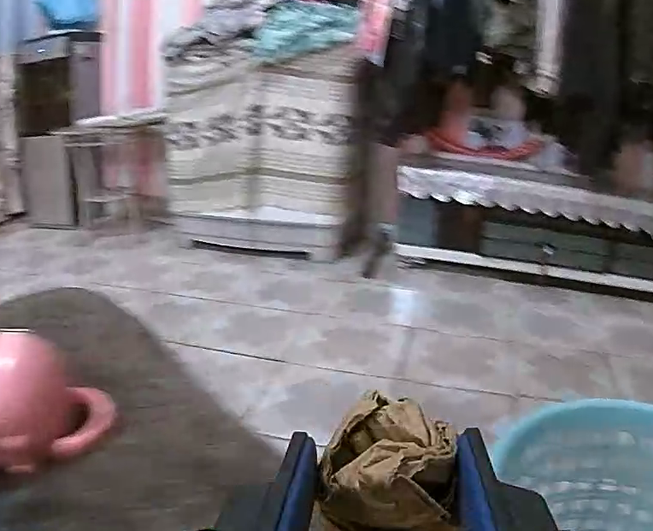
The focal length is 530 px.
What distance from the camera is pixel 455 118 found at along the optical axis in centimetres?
216.6

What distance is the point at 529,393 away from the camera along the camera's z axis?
1246 millimetres

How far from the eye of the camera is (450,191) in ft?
6.37

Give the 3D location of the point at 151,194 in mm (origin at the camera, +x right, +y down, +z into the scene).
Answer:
(-886, -368, 2565)

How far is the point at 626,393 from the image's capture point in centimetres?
123.1

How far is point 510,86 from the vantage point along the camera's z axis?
6.657 ft

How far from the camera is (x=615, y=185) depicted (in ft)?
6.25

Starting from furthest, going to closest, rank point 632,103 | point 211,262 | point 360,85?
point 211,262 → point 360,85 → point 632,103

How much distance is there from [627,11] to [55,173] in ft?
8.70

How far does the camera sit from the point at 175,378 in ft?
1.26

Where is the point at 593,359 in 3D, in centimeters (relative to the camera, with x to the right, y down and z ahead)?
(78.9, 26.9, 140.8)

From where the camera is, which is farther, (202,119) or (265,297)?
(202,119)

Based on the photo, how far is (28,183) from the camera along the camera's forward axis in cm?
253.3

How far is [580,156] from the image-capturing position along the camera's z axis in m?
1.67

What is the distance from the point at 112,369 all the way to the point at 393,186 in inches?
74.38

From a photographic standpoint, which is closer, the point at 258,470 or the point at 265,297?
the point at 258,470

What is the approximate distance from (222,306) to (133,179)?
4.030 feet

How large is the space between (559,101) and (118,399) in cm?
168.8

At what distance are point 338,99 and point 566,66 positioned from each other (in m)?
0.81

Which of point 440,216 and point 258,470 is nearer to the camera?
point 258,470

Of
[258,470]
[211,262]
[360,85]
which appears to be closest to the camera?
[258,470]

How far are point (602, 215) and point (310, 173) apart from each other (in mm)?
1107

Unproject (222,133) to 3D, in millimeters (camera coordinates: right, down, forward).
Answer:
(-409, -515, 1997)
